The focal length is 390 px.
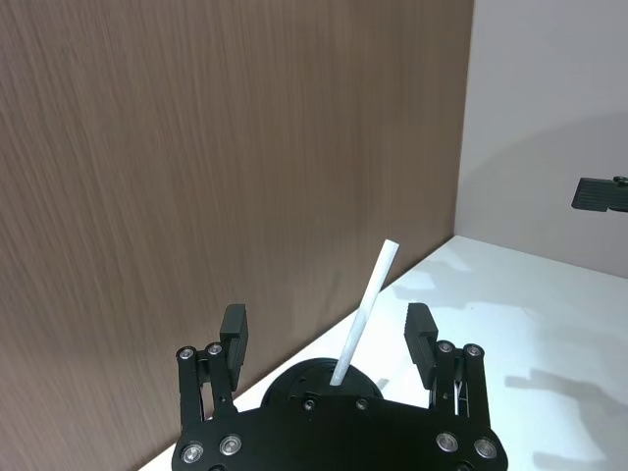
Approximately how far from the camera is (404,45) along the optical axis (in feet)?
1.555

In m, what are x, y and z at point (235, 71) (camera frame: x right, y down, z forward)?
(-0.064, -0.136, 0.313)

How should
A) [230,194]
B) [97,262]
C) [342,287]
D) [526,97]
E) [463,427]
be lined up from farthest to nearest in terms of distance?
[526,97], [342,287], [230,194], [97,262], [463,427]

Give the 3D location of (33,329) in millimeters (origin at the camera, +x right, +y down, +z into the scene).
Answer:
(-186, 61, 254)

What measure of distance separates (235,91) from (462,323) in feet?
1.298

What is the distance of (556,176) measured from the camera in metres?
0.586

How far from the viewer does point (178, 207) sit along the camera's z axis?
308 millimetres

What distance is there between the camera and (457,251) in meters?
0.685

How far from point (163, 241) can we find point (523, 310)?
46.7cm

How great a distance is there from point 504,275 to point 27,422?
1.994 ft

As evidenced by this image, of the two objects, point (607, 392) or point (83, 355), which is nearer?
point (83, 355)

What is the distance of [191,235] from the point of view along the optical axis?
324mm

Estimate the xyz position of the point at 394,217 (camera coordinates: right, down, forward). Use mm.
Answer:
(119, -30, 563)

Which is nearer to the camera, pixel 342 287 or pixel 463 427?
pixel 463 427

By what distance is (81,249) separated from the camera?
263 mm

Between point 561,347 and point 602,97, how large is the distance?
1.113 ft

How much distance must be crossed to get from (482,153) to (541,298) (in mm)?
255

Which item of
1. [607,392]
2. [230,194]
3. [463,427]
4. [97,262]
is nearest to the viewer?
[463,427]

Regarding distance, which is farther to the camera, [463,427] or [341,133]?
[341,133]

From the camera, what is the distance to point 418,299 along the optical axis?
558mm

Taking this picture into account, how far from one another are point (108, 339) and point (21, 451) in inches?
3.54

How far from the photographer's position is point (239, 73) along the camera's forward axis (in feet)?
1.042

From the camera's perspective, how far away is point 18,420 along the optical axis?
261 mm
